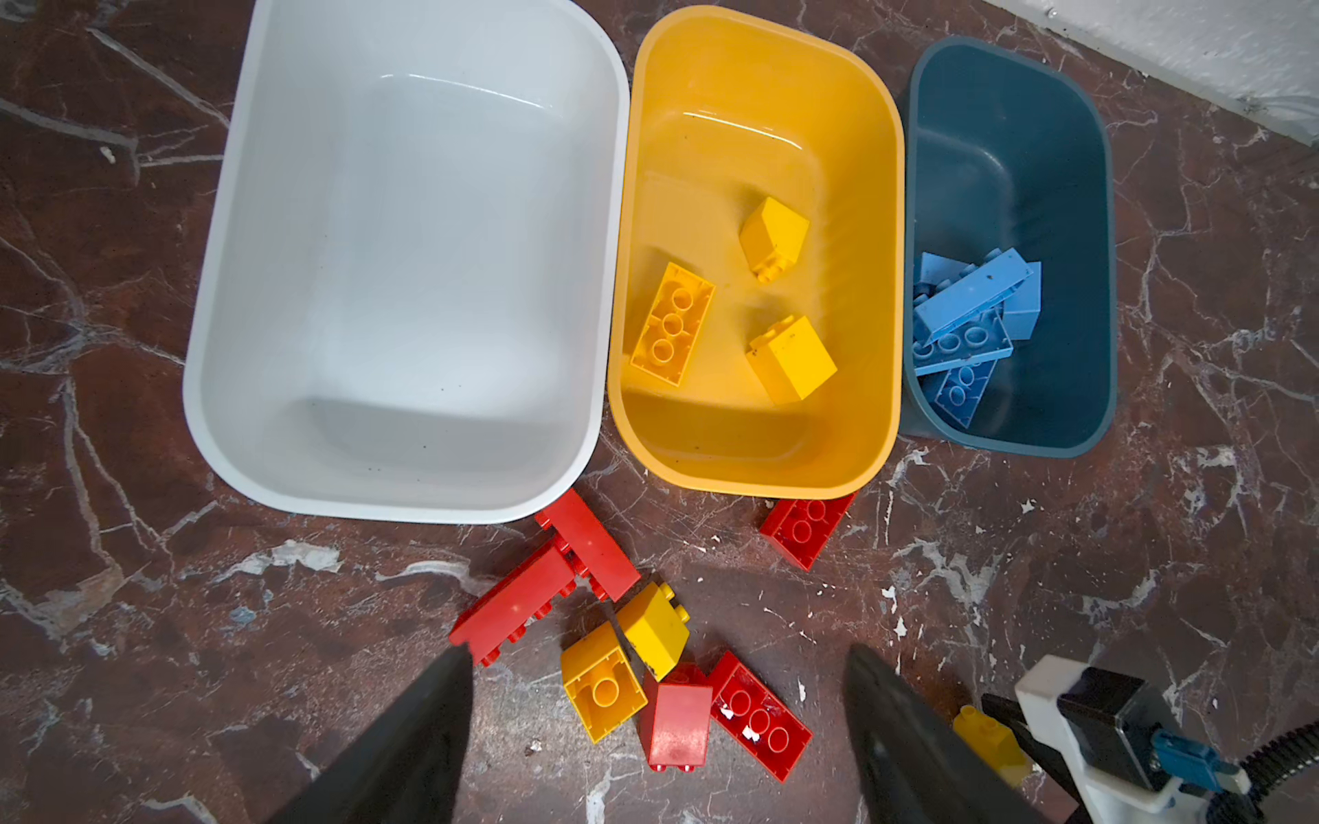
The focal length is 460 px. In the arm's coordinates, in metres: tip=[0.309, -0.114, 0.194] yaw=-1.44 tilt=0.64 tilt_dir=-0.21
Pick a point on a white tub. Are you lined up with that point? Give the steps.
White tub: pixel (400, 341)
Where the gripper would land, going straight down: (580, 555)
Offset right in the picture ≈ -0.099 m
Offset up in the picture ≈ 0.108 m
Picture right, in the arm's axes = (cos(yaw), sin(yaw)) = (cos(-1.44), sin(-1.44)) = (0.130, -0.991)
Picture up, in the arm's axes = (-sin(yaw), cos(yaw)) = (0.991, 0.130)
Move = offset right × picture right + offset up × picture up = -0.099 × (0.130, -0.991) + 0.108 × (0.991, 0.130) = (0.094, 0.112) m
Target = tip + move = (0.309, -0.114) + (0.094, 0.112) = (0.403, -0.002) m
Length of the move = √(0.094² + 0.112²) = 0.146 m
Lined up (within 0.02 m)? 0.146 ≥ 0.02, so no
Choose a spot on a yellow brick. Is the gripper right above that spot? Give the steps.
Yellow brick: pixel (602, 688)
Where the gripper would land, going straight down: (580, 555)
Offset right in the picture ≈ 0.011 m
Offset up in the picture ≈ -0.061 m
Picture right, in the arm's axes = (cos(yaw), sin(yaw)) = (cos(-1.44), sin(-1.44)) = (0.130, -0.991)
Picture up, in the arm's axes = (-sin(yaw), cos(yaw)) = (0.991, 0.130)
Move = offset right × picture right + offset up × picture up = 0.011 × (0.130, -0.991) + (-0.061) × (0.991, 0.130) = (-0.059, -0.019) m
Target = tip + move = (0.309, -0.114) + (-0.059, -0.019) = (0.250, -0.133) m
Length of the move = √((-0.059)² + (-0.019)²) = 0.062 m
Lined up (within 0.02 m)? 0.062 ≥ 0.02, so no
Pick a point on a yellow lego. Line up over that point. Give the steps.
Yellow lego: pixel (790, 358)
Where the gripper would land, going straight down: (580, 555)
Offset right in the picture ≈ 0.123 m
Offset up in the picture ≈ 0.103 m
Picture right, in the arm's axes = (cos(yaw), sin(yaw)) = (cos(-1.44), sin(-1.44)) = (0.130, -0.991)
Picture up, in the arm's axes = (-sin(yaw), cos(yaw)) = (0.991, 0.130)
Move = offset right × picture right + offset up × picture up = 0.123 × (0.130, -0.991) + 0.103 × (0.991, 0.130) = (0.118, -0.109) m
Target = tip + move = (0.309, -0.114) + (0.118, -0.109) = (0.427, -0.223) m
Length of the move = √(0.118² + (-0.109)²) = 0.161 m
Lined up before the move (within 0.02 m)? 0.161 ≥ 0.02, so no
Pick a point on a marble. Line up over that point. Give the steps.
Marble: pixel (217, 630)
Where the gripper would land, going straight down: (580, 555)
Offset right in the picture ≈ -0.175 m
Offset up in the picture ≈ -0.031 m
Picture right, in the arm's axes = (cos(yaw), sin(yaw)) = (cos(-1.44), sin(-1.44)) = (0.130, -0.991)
Picture up, in the arm's axes = (-sin(yaw), cos(yaw)) = (0.991, 0.130)
Move = offset right × picture right + offset up × picture up = -0.175 × (0.130, -0.991) + (-0.031) × (0.991, 0.130) = (-0.053, 0.169) m
Target = tip + move = (0.309, -0.114) + (-0.053, 0.169) = (0.256, 0.055) m
Length of the move = √((-0.053)² + 0.169²) = 0.177 m
Lined up before the move (within 0.02 m)? 0.177 ≥ 0.02, so no
